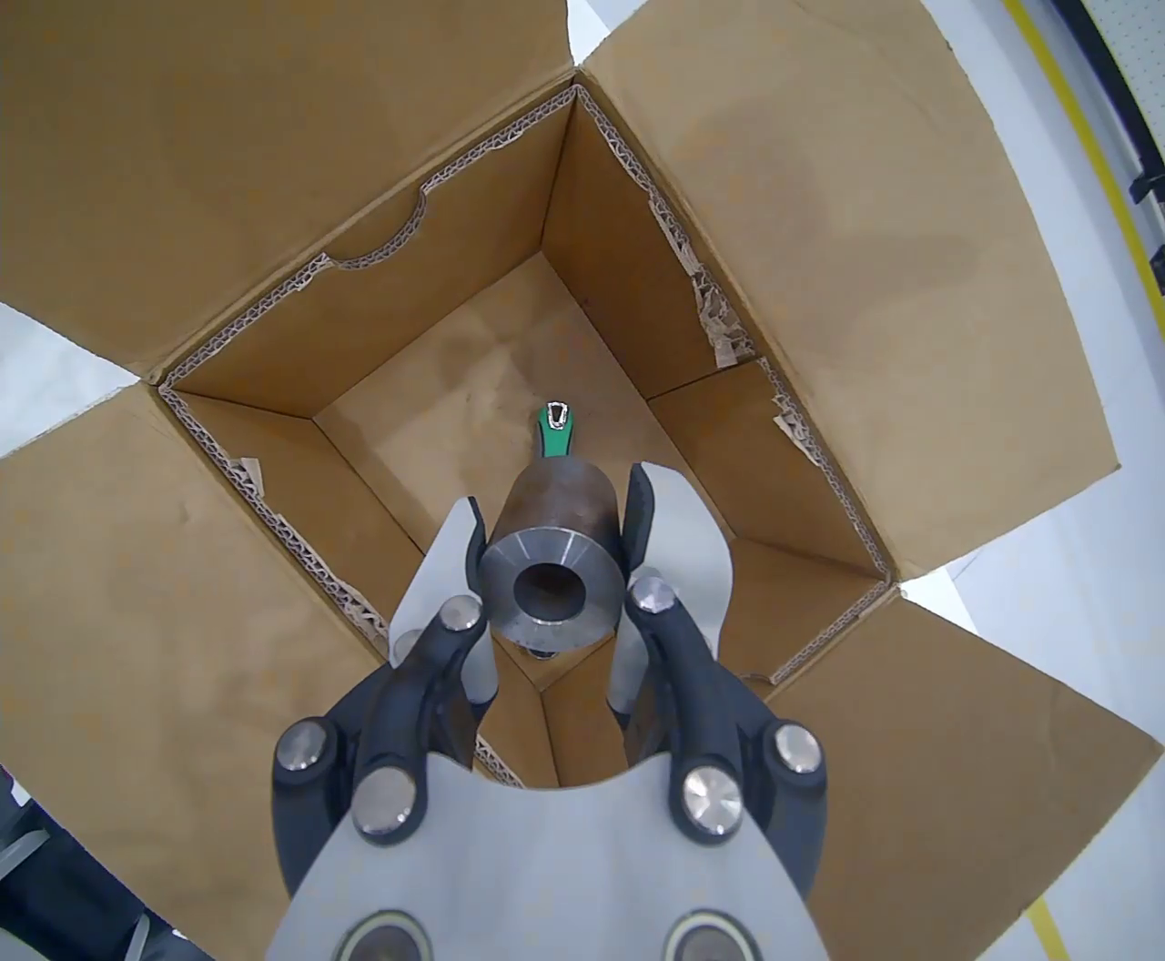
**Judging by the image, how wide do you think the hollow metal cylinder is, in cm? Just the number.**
3.4

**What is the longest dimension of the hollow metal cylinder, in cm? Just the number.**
5.2

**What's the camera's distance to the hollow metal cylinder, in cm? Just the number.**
11.2

